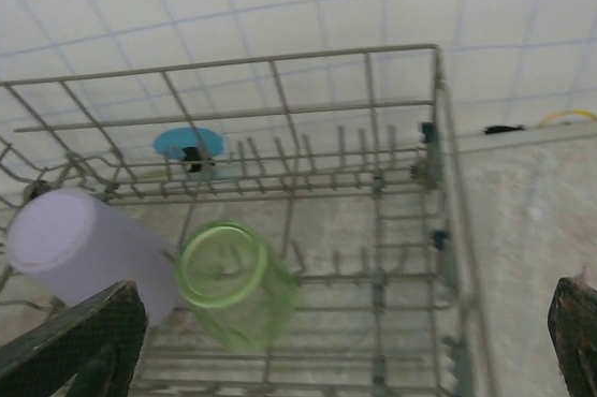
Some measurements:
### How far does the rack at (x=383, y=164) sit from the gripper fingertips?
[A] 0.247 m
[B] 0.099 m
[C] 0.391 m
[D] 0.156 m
[C]

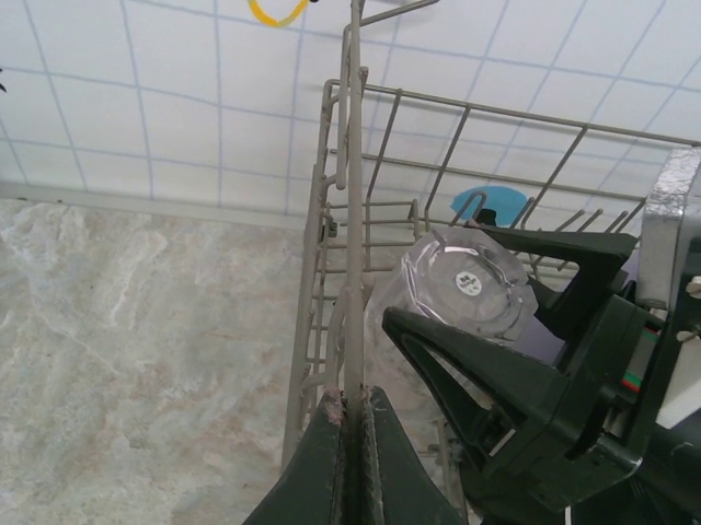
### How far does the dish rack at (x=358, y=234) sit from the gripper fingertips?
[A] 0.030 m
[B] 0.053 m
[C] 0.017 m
[B]

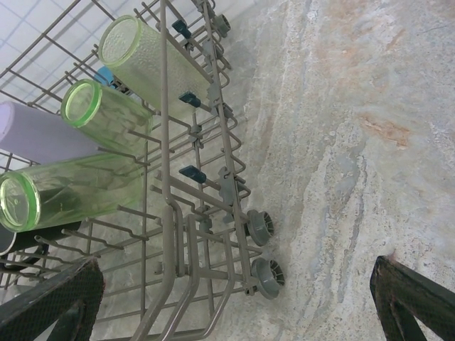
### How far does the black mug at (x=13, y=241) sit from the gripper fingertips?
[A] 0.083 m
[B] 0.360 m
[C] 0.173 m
[B]

